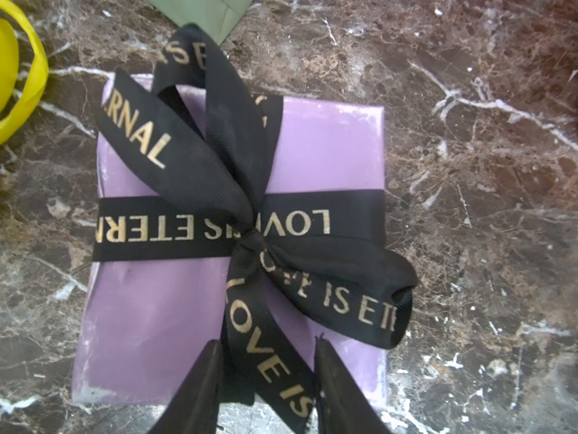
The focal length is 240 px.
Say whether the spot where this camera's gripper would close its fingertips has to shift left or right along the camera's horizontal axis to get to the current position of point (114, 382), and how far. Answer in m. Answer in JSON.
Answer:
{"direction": "left", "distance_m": 0.059}

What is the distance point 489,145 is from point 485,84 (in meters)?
0.05

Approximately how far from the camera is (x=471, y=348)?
200 millimetres

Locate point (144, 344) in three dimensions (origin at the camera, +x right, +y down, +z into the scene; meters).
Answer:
(-0.057, 0.047, 0.091)

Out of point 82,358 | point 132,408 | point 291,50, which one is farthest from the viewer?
point 291,50

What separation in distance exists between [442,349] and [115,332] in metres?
0.22

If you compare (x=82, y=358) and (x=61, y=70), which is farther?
(x=61, y=70)

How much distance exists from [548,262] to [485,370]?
99 mm

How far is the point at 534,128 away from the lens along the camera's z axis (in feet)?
0.77

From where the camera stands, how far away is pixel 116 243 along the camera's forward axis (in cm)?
9.3

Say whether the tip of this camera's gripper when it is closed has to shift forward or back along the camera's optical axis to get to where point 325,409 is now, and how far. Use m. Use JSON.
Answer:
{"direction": "back", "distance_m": 0.018}

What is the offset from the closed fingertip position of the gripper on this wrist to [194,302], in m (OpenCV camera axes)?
(-0.030, -0.018, 0.001)

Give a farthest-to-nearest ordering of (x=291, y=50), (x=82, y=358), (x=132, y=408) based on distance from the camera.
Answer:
(x=291, y=50) > (x=132, y=408) > (x=82, y=358)

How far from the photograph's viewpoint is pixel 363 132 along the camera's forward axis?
117 millimetres

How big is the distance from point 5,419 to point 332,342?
0.719ft

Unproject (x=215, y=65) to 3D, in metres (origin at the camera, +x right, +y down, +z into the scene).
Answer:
(-0.029, -0.055, 0.092)

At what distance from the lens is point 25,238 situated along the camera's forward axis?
0.505ft

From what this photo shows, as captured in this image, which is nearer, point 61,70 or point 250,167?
point 250,167

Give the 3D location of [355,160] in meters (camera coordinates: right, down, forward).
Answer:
(0.030, -0.024, 0.115)

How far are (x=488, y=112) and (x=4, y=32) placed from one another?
0.38 meters

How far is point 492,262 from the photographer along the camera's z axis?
8.32 inches

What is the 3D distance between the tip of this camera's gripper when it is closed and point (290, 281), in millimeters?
28

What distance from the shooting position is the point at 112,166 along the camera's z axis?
9.6 cm

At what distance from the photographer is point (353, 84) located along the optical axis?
210 millimetres

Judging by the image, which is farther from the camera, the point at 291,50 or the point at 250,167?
the point at 291,50

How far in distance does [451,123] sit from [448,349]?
0.17 meters

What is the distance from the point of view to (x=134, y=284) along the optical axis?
0.304ft
